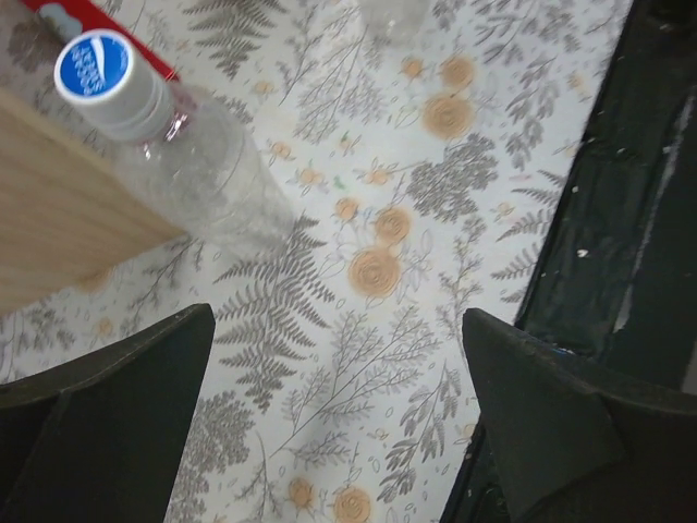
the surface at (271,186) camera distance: 0.277 m.
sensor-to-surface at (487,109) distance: 0.357 m.
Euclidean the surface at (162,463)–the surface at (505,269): 0.287 m.
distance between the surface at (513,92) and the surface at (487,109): 0.028 m.
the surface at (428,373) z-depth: 0.324 m.
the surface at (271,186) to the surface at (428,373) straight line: 0.179 m.
